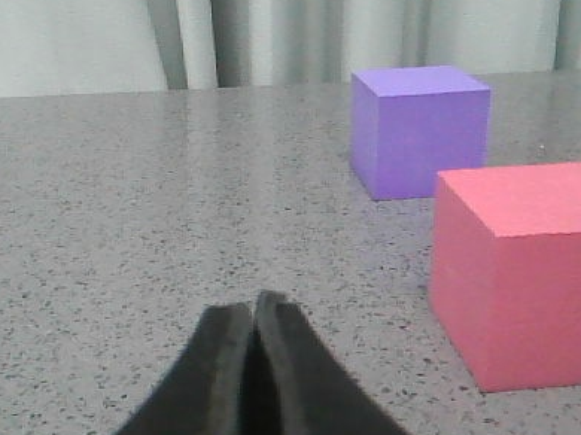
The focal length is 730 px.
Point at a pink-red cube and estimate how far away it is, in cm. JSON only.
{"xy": [551, 271], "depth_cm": 23.3}
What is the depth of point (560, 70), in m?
0.664
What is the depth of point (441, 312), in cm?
28.6
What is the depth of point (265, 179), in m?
0.441
